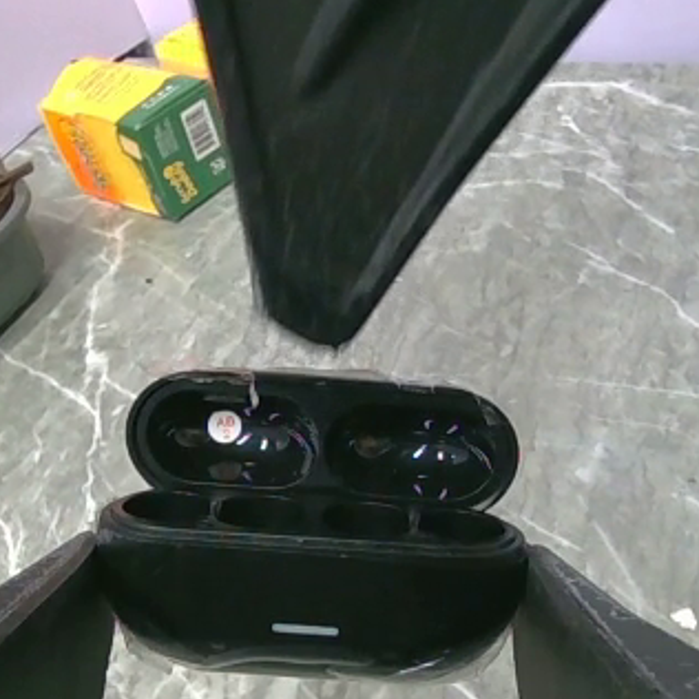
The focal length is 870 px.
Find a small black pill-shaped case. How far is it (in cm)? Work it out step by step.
Pixel: (310, 534)
Endpoints: (100, 519), (514, 529)
Apparent span = sqrt((514 - 100)^2 + (529 - 519)^2) = 414 px
Physical span: about 6.4 cm
Depth = focal length * physical span / apparent span = 870 * 6.4 / 414 = 13.4 cm
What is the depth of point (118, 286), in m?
0.569
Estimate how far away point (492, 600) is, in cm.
13.0
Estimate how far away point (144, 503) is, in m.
0.138
